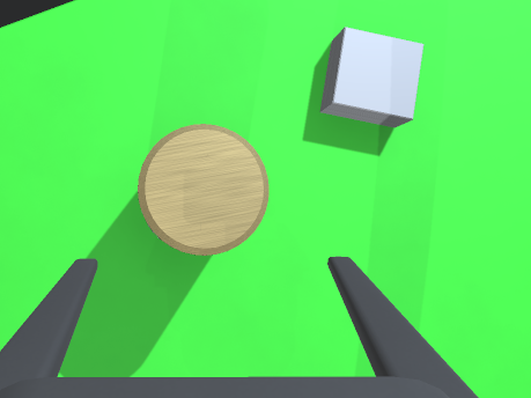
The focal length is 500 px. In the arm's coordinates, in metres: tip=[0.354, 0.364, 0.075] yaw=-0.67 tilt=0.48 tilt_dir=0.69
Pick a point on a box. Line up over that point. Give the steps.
Box: at (371, 78)
Going straight down, the gripper lands at: (186, 250)
Error right in the picture ~ 0.145 m
Error up in the picture ~ 0.124 m
Picture right, in the arm's axes = (cos(yaw), sin(yaw)) = (cos(-0.67), sin(-0.67)) = (0.784, -0.621)
Picture up, in the arm's axes = (-sin(yaw), cos(yaw)) = (0.621, 0.784)
Move = error right * picture right + error up * picture up = 0.145 * (0.784, -0.621) + 0.124 * (0.621, 0.784) = (0.191, 0.007) m
New position = tip + move = (0.354, 0.364) + (0.191, 0.007) = (0.545, 0.371) m
Length of the move = sqrt(0.191**2 + 0.007**2) = 0.191 m
Lined up already (within 0.02 m)? 0.191 >= 0.02, so no
